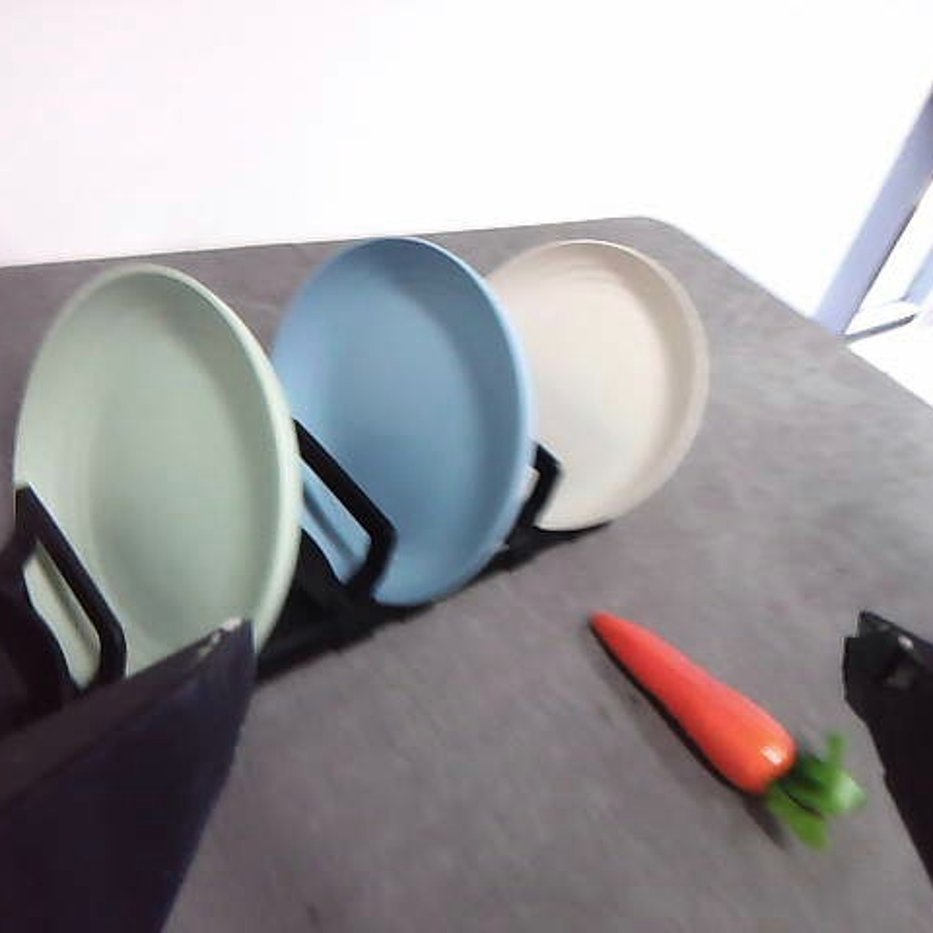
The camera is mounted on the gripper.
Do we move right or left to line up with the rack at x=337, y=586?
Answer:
Left.
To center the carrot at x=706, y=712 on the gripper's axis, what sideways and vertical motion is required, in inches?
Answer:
3.5 inches right / 9.5 inches down.
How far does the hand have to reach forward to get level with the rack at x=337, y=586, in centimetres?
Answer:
Approx. 33.2 centimetres.
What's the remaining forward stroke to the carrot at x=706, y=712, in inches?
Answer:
Approx. 12.5 inches.
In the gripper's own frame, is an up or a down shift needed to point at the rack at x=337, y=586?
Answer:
Down.
